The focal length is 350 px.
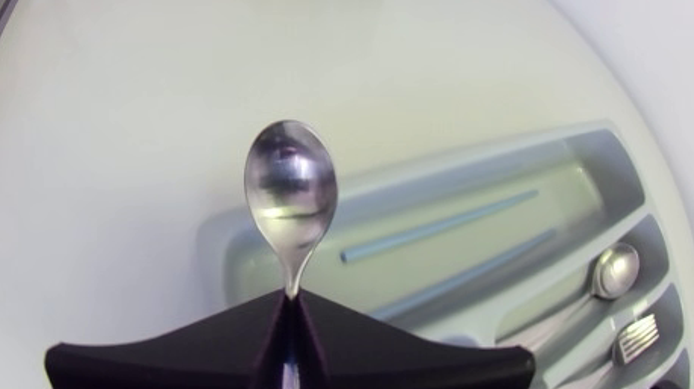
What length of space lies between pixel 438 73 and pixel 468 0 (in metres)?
0.196

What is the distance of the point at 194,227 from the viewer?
19.2 cm

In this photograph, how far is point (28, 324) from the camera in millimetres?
136

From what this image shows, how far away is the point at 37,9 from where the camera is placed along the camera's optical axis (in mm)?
259

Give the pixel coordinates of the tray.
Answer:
(537, 179)

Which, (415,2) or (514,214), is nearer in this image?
(514,214)

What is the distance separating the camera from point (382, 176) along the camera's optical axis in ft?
0.601

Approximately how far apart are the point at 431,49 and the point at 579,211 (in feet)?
0.683

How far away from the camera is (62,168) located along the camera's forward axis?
0.187 meters

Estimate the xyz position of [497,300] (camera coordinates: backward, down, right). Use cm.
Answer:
(-16.0, 5.3, 7.9)

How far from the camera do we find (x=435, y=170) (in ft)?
0.618

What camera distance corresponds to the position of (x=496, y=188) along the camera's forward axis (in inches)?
9.76

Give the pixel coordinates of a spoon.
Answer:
(290, 191)

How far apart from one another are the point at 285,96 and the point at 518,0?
457 millimetres

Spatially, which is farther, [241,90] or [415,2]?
[415,2]

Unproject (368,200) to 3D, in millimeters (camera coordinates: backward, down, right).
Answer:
(-187, 3, 12)

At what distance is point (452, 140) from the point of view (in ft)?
0.866

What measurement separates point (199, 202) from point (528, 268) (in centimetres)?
23.1

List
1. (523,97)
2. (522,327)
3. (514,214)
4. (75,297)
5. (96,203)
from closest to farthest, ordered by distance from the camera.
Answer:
1. (75,297)
2. (96,203)
3. (522,327)
4. (514,214)
5. (523,97)
